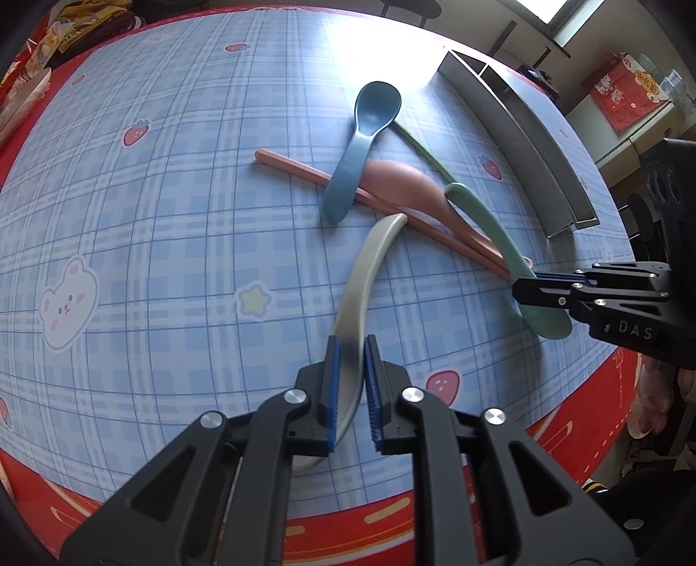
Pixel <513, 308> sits 17.6 centimetres from the camera.
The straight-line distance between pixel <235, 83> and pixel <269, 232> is 16.2 centimetres.
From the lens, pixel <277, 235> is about 14.6 centimetres away.
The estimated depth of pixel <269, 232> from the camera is 14.6 centimetres.
